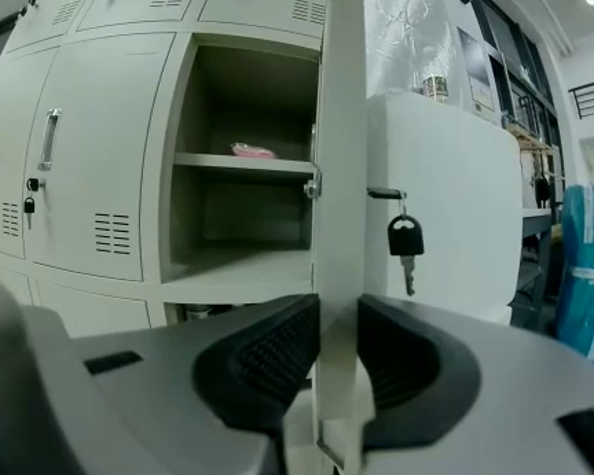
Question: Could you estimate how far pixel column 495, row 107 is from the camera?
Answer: ~0.90 metres.

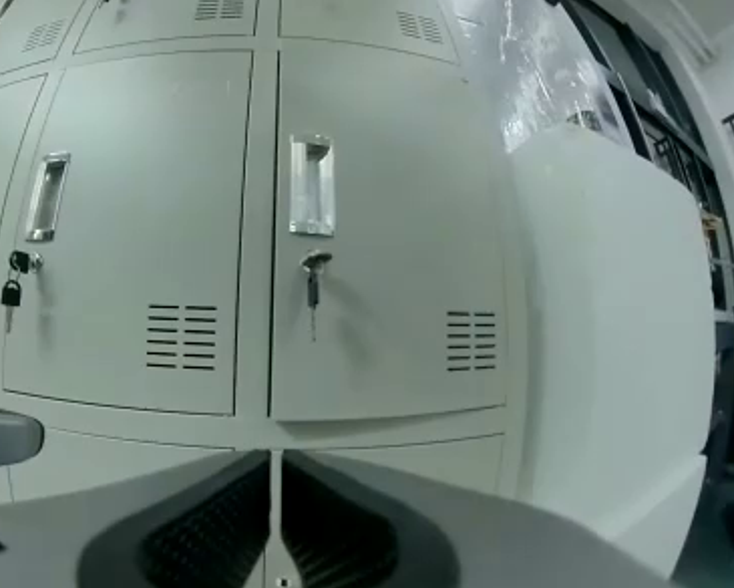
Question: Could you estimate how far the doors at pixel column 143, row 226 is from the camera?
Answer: ~0.23 metres.

